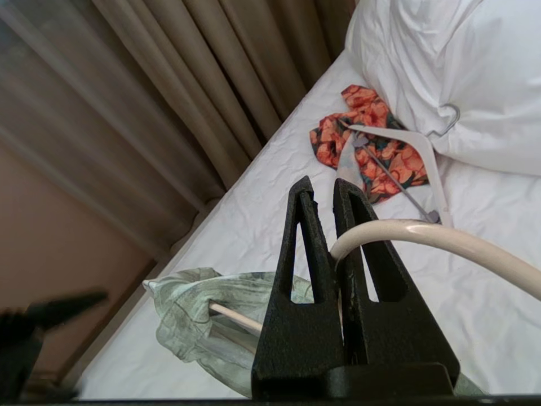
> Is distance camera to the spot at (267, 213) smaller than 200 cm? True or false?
true
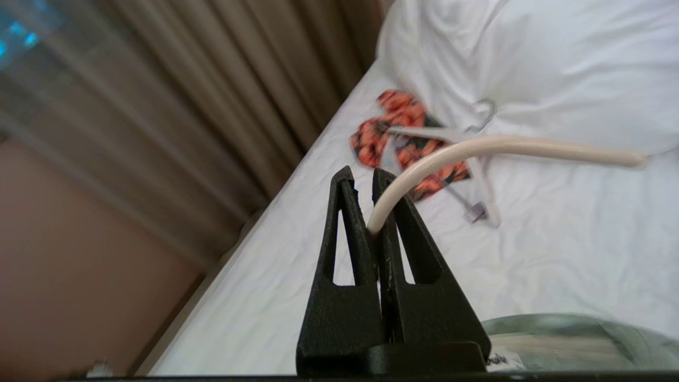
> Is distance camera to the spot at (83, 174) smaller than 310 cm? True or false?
true
